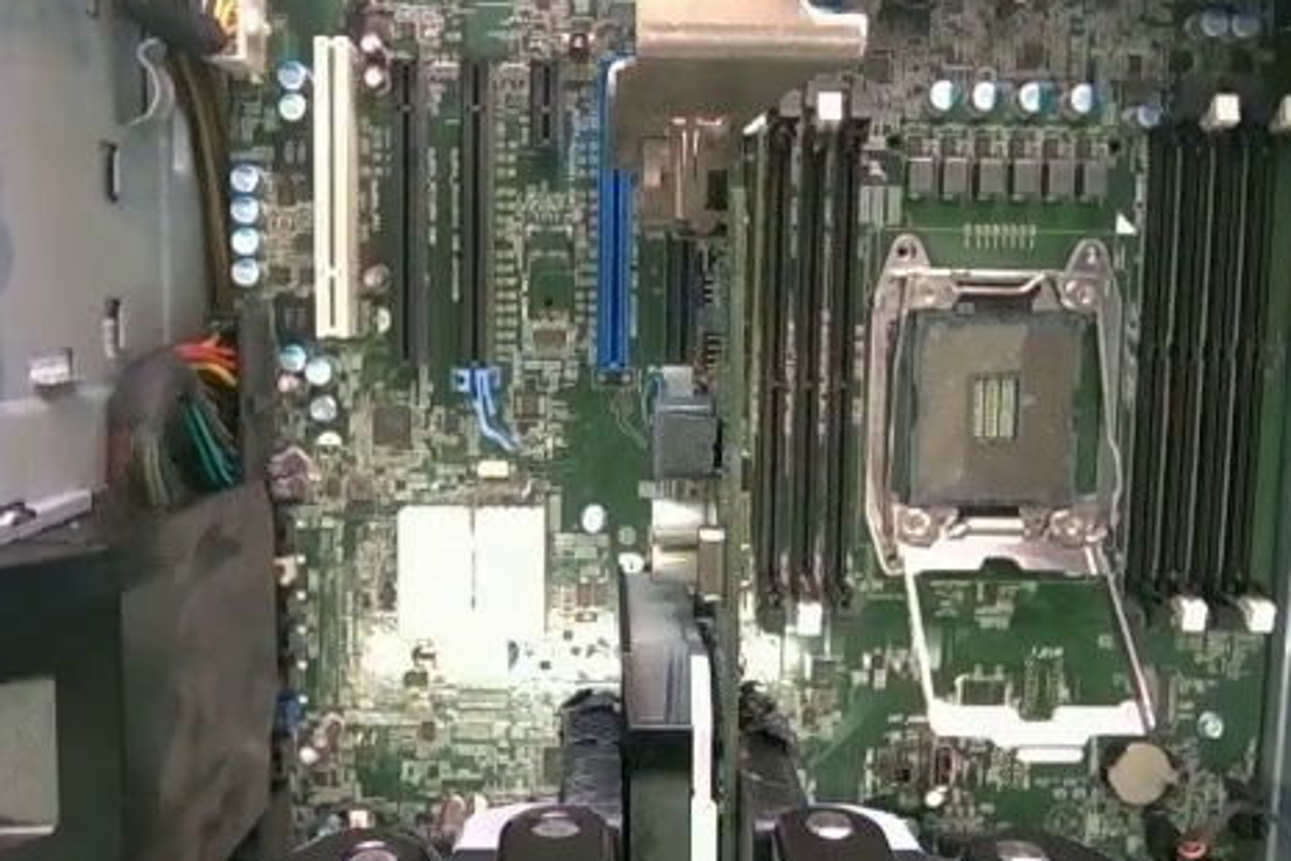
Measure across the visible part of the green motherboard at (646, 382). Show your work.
Actual span ≈ 30.5 cm
Opposite edges: (278, 400), (1284, 351)
Span in pixels = √((1284 − 278)² + (400 − 351)²) = 1007 px
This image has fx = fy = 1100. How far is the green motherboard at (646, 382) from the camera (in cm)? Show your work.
Depth = focal length × actual span ÷ span in pixels = 1100 × 30.5 ÷ 1007 = 33.3 cm
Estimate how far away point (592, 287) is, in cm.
32.9
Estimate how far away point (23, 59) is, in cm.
22.8
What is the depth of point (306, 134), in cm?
32.2
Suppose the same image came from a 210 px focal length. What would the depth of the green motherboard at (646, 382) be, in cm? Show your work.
Depth = focal length × actual span ÷ span in pixels = 210 × 30.5 ÷ 1007 = 6.4 cm
